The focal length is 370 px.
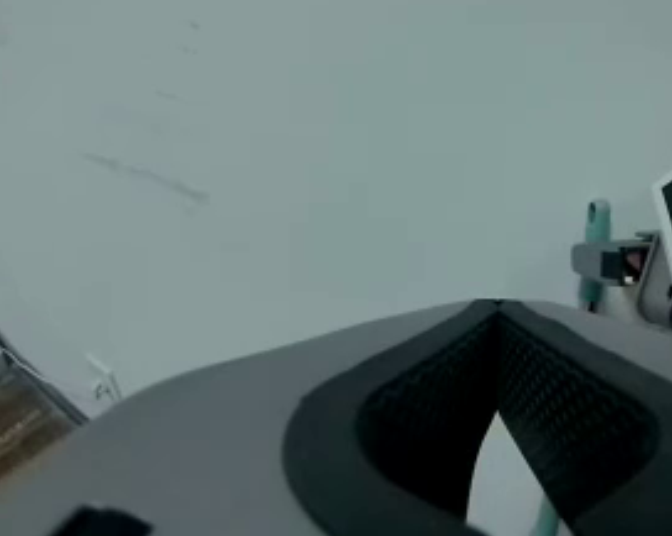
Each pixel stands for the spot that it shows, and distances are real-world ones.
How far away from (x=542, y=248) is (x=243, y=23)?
396 millimetres

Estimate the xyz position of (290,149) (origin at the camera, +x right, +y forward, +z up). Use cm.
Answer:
(-5.3, 40.4, 12.2)

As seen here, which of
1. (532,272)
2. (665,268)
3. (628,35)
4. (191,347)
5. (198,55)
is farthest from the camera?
(191,347)

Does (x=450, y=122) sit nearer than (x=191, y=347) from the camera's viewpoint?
Yes

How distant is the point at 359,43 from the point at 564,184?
24.3 cm

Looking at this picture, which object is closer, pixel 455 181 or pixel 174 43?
pixel 455 181

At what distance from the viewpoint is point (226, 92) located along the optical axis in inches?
16.10

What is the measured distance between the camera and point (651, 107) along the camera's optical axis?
0.228 m

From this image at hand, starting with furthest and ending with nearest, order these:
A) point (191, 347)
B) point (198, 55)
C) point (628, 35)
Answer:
point (191, 347) > point (198, 55) > point (628, 35)

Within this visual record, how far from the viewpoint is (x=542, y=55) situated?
9.84 inches

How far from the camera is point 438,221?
37.0 centimetres

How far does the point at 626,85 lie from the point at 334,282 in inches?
14.86

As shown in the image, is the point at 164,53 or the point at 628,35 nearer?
the point at 628,35

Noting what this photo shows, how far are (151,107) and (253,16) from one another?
19.6 cm

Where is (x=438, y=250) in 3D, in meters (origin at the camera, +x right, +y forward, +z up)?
(0.103, 0.386, 0.015)

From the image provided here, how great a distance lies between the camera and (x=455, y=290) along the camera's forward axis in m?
0.400

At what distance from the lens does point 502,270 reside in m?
0.368

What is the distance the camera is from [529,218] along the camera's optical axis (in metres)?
0.329

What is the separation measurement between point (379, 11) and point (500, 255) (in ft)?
0.895

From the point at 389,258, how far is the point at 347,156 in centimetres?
11.7

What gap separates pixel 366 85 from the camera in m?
0.334

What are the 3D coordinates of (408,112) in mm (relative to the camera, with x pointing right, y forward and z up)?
(62, 329, 143)

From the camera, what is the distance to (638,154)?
25.3cm
